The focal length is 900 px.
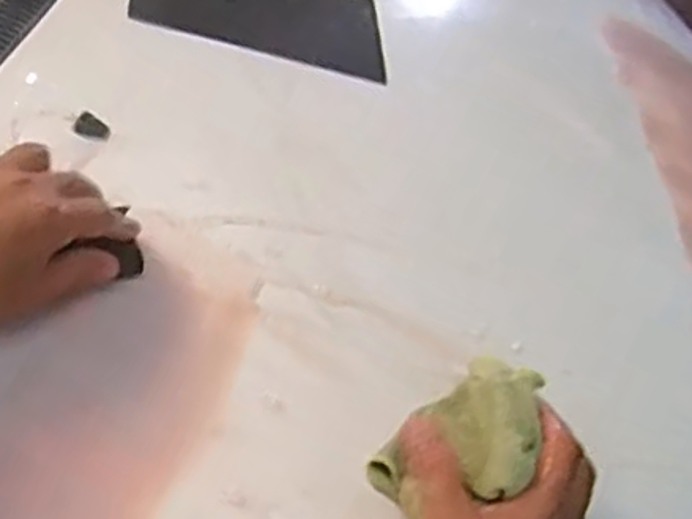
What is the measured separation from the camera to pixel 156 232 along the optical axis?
56.6 centimetres

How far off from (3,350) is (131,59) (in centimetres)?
29.1

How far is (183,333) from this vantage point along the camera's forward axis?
1.742 ft

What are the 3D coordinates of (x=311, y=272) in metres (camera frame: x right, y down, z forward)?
(-0.024, 0.008, 0.602)

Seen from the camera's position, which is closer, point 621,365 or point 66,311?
point 66,311

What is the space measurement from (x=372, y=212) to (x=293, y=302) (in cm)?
11.6

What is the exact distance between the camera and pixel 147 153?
61.6cm

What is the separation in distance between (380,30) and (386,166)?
20.3cm

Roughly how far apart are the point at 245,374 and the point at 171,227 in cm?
11.3

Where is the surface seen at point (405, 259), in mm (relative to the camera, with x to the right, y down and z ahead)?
(40, 0, 645)

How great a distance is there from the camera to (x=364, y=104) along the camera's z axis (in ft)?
2.407

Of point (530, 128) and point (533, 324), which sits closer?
point (533, 324)

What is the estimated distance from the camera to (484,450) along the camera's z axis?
489mm

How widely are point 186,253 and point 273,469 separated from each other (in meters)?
0.150

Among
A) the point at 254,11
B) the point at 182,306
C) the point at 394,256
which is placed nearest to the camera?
the point at 182,306

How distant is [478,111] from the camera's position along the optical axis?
79.5cm

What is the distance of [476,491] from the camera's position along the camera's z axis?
0.487 meters

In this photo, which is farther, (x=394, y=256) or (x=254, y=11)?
(x=254, y=11)

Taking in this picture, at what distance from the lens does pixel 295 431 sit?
52.4cm

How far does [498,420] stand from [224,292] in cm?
18.3

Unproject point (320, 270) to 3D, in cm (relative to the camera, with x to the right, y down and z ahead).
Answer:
(-1.8, 0.7, 60.7)

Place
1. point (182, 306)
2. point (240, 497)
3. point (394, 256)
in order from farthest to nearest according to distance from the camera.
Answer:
point (394, 256) > point (182, 306) > point (240, 497)

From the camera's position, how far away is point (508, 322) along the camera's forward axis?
64.7cm
